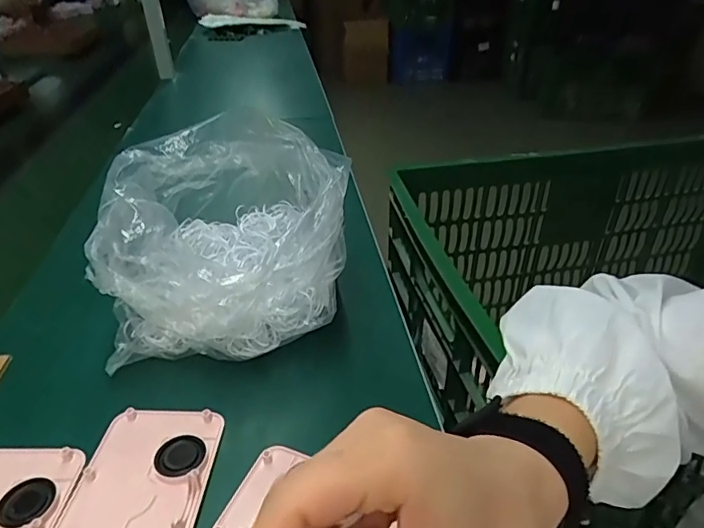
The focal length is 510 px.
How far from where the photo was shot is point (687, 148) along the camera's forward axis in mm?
804

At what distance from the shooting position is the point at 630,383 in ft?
0.878

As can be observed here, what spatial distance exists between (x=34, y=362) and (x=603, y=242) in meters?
0.847

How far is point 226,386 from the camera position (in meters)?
0.494

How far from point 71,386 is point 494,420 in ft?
1.371

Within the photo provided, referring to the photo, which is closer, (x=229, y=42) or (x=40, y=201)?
(x=40, y=201)

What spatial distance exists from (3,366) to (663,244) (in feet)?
3.312

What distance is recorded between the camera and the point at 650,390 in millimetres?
265

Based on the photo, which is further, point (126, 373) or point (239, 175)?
point (239, 175)

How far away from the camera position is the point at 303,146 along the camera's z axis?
543 millimetres

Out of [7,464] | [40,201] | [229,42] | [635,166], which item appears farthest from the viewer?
[229,42]

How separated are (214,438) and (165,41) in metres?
1.322

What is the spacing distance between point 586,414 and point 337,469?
5.95 inches

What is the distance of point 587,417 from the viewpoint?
10.00 inches

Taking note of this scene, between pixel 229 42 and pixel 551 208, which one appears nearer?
pixel 551 208

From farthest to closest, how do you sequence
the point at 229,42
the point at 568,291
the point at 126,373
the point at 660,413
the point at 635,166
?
the point at 229,42, the point at 635,166, the point at 126,373, the point at 568,291, the point at 660,413

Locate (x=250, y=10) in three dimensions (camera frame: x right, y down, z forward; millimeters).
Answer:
(-490, -1220, 2426)

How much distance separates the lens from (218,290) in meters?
0.418

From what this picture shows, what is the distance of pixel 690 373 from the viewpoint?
0.279 m

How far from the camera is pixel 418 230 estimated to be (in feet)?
1.865

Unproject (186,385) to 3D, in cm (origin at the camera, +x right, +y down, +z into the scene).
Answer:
(-16.0, 11.7, 48.8)

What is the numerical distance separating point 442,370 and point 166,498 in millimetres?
331

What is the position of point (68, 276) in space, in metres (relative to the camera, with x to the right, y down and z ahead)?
(-0.305, 0.013, 0.543)
